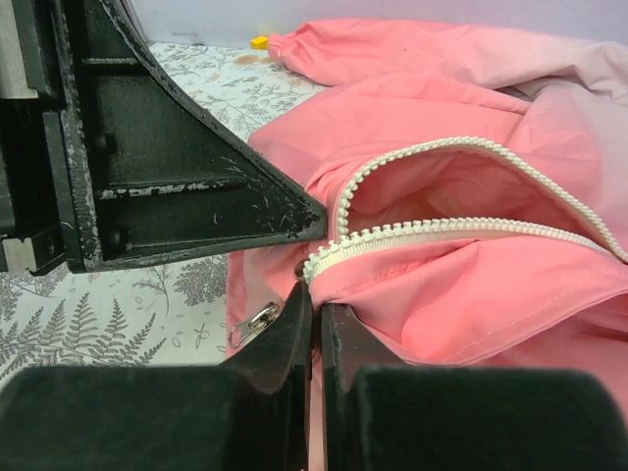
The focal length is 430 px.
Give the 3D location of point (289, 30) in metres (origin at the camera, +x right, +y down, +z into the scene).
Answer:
(-0.038, -0.327, 0.679)

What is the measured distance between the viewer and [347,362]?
80 millimetres

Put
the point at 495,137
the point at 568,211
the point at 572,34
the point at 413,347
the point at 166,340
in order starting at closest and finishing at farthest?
the point at 413,347
the point at 568,211
the point at 166,340
the point at 495,137
the point at 572,34

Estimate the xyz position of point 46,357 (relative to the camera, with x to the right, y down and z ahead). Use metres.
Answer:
(-0.197, 0.090, 0.312)

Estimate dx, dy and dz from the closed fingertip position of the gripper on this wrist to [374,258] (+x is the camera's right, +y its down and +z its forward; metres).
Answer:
(0.017, -0.013, -0.022)

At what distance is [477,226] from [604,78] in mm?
376

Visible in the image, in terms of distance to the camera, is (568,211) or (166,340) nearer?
(568,211)

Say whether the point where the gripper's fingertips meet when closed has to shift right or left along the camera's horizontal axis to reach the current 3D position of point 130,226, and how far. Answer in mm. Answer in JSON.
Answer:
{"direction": "left", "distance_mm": 61}

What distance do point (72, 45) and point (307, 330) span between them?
9.7 centimetres

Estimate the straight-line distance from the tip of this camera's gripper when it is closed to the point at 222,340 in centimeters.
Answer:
17.4

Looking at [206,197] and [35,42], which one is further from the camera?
[206,197]

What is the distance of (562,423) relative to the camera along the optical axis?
0.102 feet

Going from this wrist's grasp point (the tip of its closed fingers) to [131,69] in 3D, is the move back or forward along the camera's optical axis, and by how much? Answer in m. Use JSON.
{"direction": "back", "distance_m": 0.024}

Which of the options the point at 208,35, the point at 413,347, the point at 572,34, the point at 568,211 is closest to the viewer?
the point at 413,347

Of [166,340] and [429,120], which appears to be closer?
[166,340]

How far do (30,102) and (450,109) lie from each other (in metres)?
0.351

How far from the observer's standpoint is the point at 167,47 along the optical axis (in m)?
0.764

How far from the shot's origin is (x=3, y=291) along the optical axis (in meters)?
0.369

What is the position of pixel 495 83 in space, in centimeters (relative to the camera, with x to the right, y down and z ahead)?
(19.4, -16.2, 45.1)

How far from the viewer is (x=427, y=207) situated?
7.32 inches

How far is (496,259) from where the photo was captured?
0.140 meters

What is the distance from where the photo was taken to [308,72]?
57.7 centimetres

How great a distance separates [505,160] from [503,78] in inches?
13.17

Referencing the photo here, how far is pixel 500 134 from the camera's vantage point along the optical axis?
0.376 meters

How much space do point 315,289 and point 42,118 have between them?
0.090 metres

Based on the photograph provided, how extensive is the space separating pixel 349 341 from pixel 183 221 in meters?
0.079

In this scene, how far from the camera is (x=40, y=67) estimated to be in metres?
0.107
